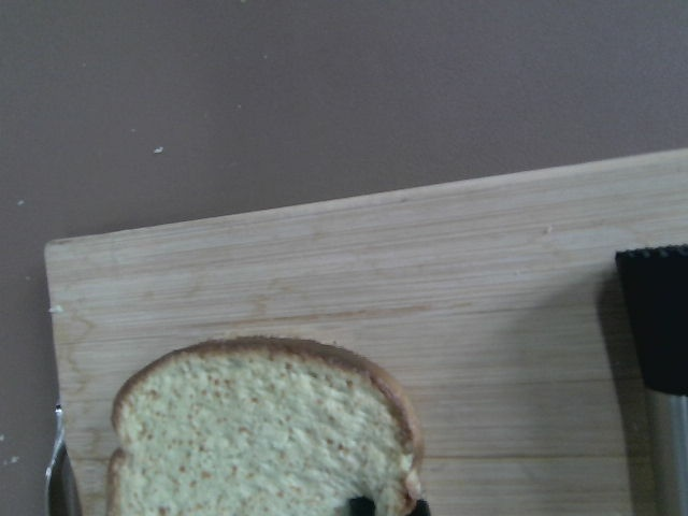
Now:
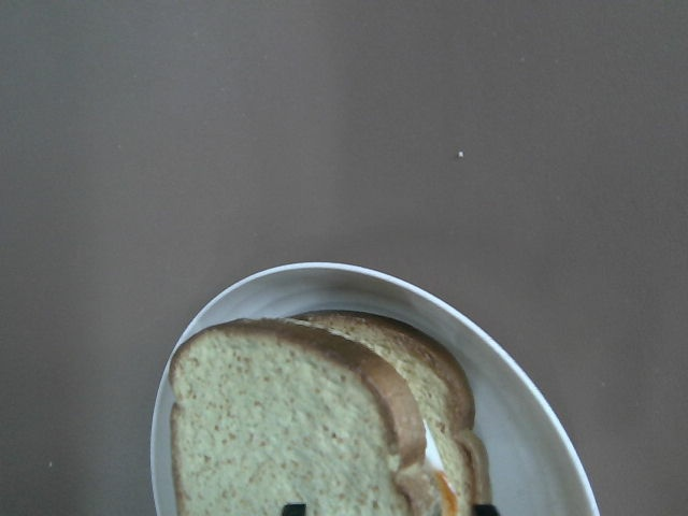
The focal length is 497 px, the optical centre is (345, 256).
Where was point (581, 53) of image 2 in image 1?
out of view
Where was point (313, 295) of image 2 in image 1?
out of view
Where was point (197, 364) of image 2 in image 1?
moved
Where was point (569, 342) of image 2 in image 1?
out of view
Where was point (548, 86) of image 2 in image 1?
out of view
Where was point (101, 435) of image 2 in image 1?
out of view
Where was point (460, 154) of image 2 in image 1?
out of view
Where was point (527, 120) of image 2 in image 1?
out of view
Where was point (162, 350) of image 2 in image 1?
out of view
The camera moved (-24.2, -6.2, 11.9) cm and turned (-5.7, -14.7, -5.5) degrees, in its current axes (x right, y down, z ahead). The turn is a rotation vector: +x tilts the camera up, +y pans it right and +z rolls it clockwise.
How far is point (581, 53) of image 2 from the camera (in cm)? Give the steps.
Same point in image 1: out of view, so can't triangulate
Depth ≈ 16.9 cm
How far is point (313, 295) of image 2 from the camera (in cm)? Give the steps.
Same point in image 1: out of view, so can't triangulate
Depth ≈ 21.1 cm
